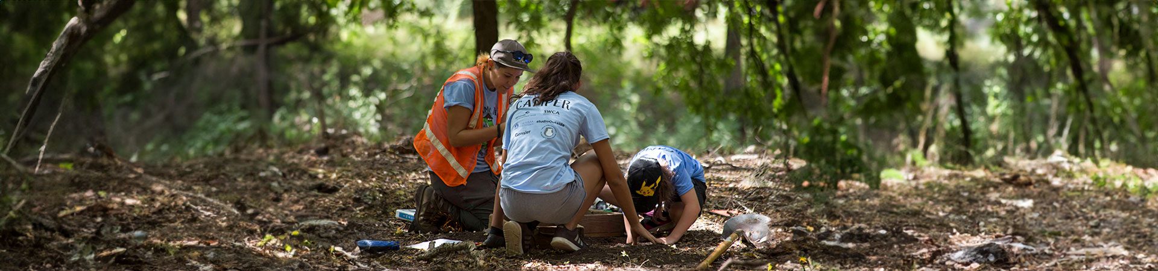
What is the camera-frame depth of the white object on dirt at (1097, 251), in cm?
1223.4
